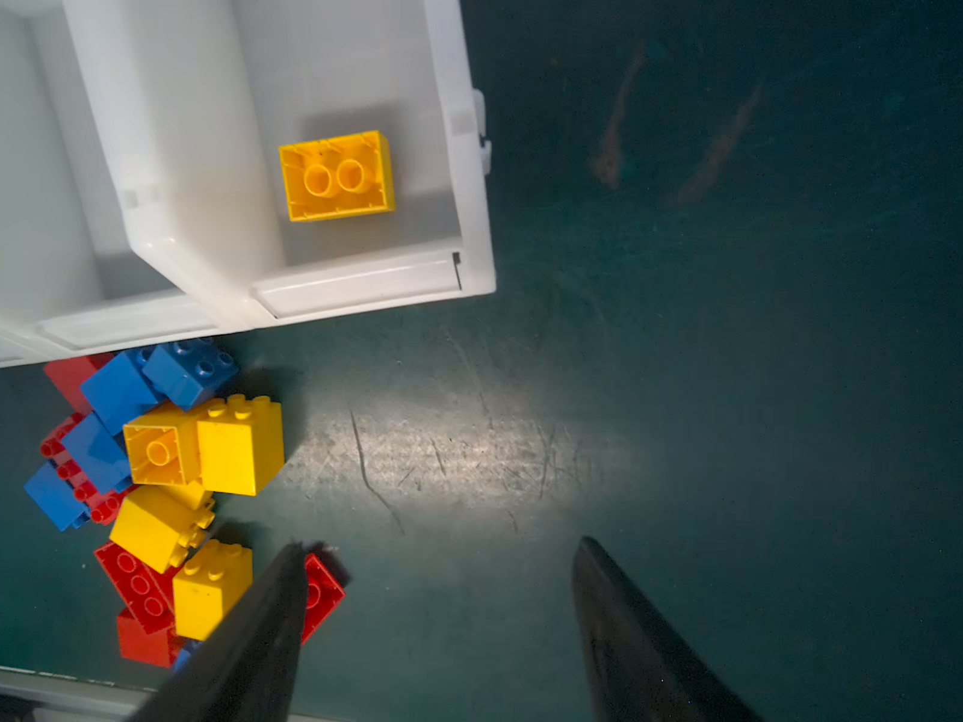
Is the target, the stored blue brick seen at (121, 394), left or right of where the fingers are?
Left
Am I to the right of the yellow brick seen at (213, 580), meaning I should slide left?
Yes
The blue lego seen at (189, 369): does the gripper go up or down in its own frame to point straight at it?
Down
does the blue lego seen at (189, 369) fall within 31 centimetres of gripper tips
Yes
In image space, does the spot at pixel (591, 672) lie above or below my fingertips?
Below
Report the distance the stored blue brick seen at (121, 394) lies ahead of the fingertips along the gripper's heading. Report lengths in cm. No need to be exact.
Approx. 13 centimetres
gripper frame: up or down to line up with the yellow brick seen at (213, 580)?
Down
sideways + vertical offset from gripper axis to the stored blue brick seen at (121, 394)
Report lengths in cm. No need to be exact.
Left 17 centimetres and down 4 centimetres
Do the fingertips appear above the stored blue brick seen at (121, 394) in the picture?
No
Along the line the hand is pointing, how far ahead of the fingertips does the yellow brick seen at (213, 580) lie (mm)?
Approx. 96 millimetres
